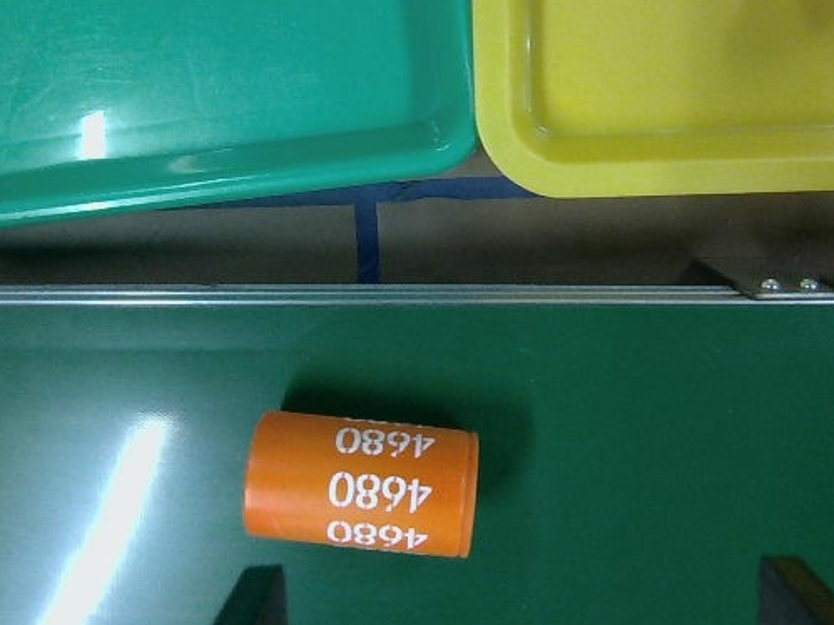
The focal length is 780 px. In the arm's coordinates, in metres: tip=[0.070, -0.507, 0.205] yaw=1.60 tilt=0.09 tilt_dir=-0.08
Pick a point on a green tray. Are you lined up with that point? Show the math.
Green tray: at (131, 52)
Where the gripper would land: (494, 378)
Gap right in the image ≈ -0.151 m
Gap up in the image ≈ 0.129 m
Image right, in the arm's axes = (cos(yaw), sin(yaw)) = (cos(1.60), sin(1.60)) = (-0.029, 1.000)
Image up, in the arm's axes = (-sin(yaw), cos(yaw)) = (-1.000, -0.029)
Move = gap right * image right + gap up * image up = -0.151 * (-0.029, 1.000) + 0.129 * (-1.000, -0.029) = (-0.125, -0.155) m
Goal = tip + move = (0.070, -0.507) + (-0.125, -0.155) = (-0.055, -0.662) m
Distance to move = sqrt((-0.125)^2 + (-0.155)^2) = 0.199 m
Lined up (within 0.02 m)? 0.199 >= 0.02, so no
